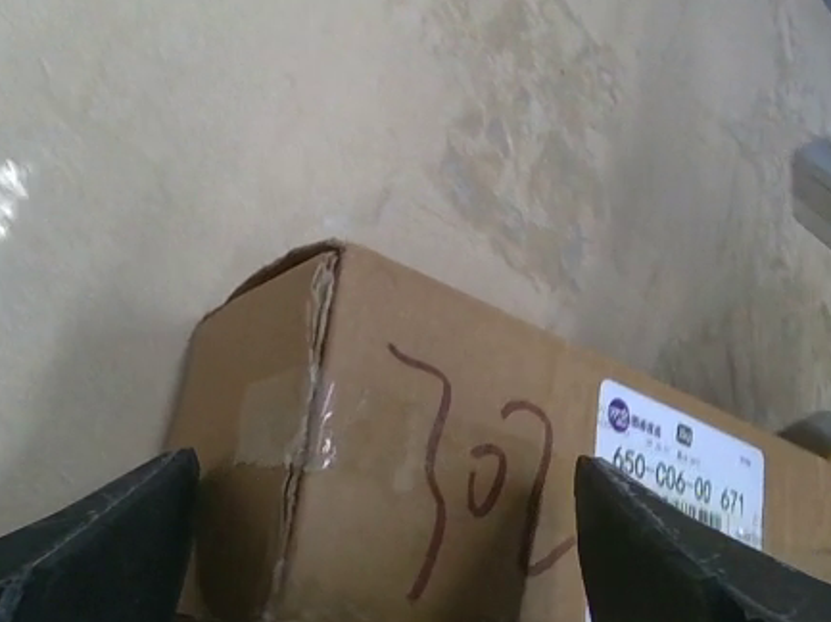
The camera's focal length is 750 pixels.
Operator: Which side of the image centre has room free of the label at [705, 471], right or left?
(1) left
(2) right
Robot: 1
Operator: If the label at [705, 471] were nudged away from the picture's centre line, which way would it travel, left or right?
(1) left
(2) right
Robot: 2
